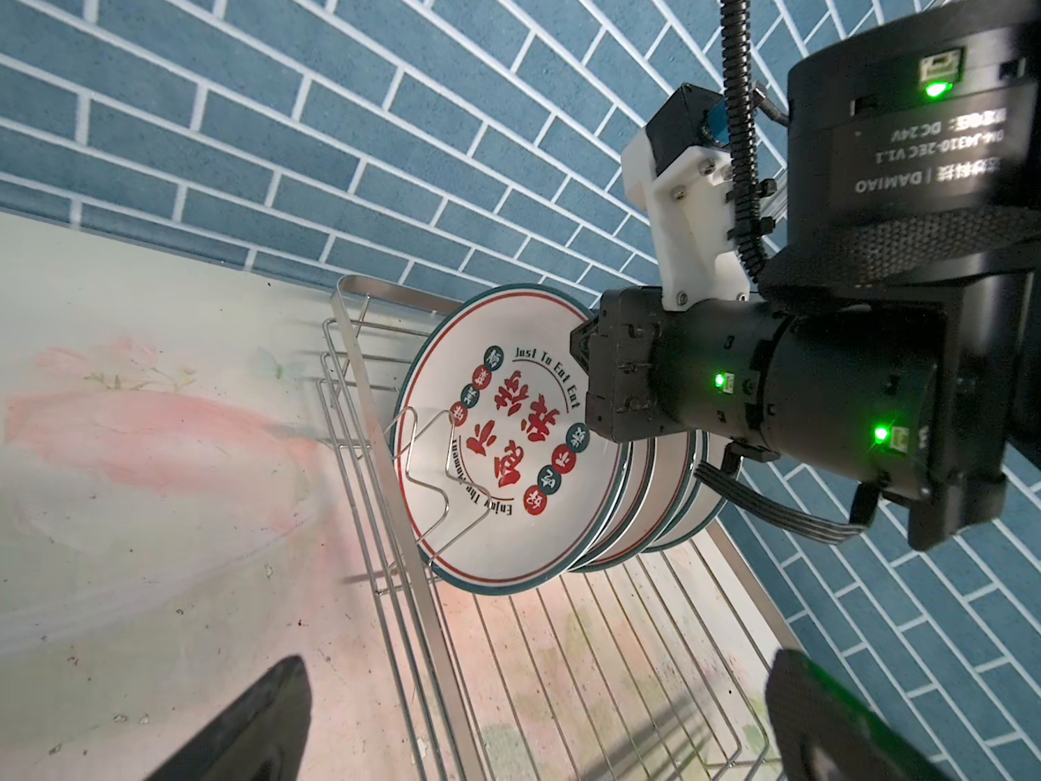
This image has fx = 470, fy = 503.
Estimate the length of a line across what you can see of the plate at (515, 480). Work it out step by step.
Real span ≈ 18.1 cm
Opposite edges: (467, 301), (543, 582)
Span in pixels = √((543 - 467)² + (582 - 301)²) = 291 px
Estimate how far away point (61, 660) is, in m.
0.217
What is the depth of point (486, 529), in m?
0.329
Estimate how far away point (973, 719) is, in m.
0.551
